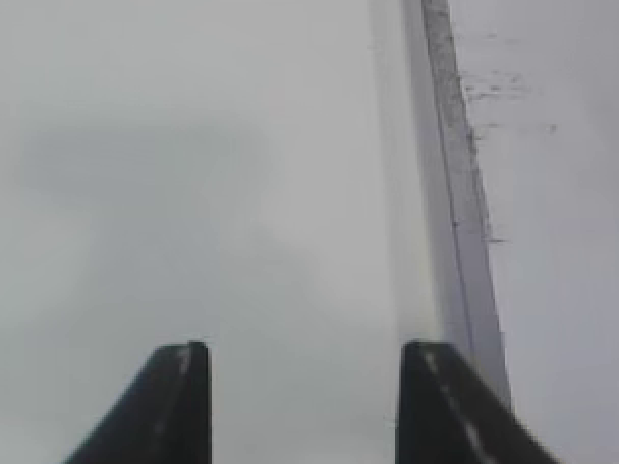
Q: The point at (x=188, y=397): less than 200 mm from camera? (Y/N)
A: Y
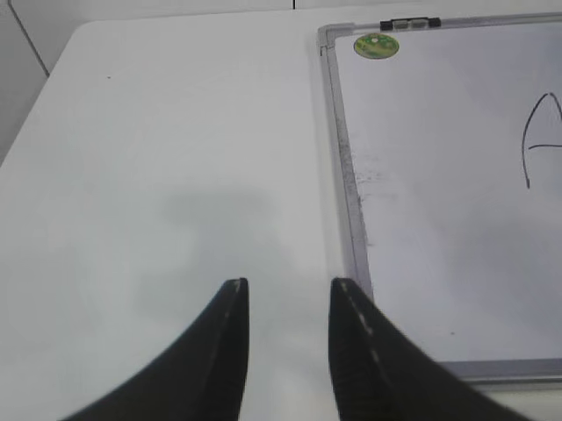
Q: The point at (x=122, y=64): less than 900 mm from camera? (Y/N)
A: Y
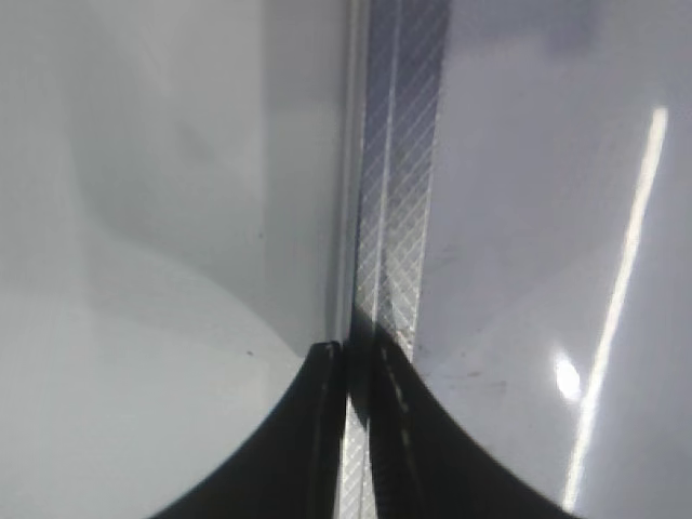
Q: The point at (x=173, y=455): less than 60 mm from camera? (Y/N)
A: N
